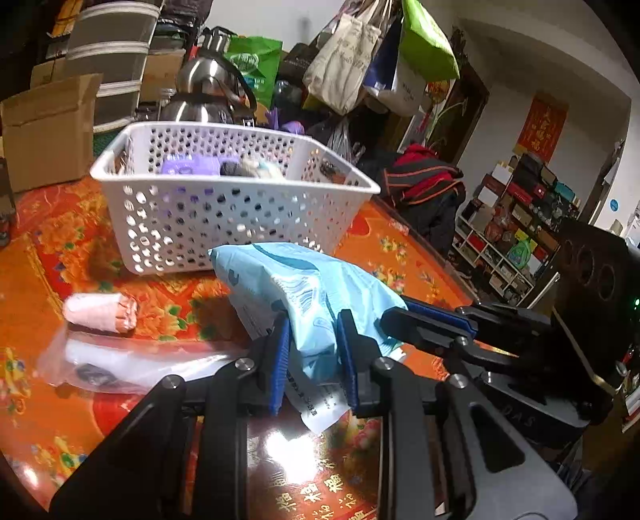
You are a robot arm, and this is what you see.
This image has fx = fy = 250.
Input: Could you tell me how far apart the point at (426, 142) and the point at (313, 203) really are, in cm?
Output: 249.7 cm
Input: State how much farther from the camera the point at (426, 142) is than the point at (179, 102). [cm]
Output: 180.7 cm
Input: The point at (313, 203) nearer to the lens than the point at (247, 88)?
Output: Yep
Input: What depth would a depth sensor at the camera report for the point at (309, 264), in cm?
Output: 15.6 cm
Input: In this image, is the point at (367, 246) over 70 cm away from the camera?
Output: Nope
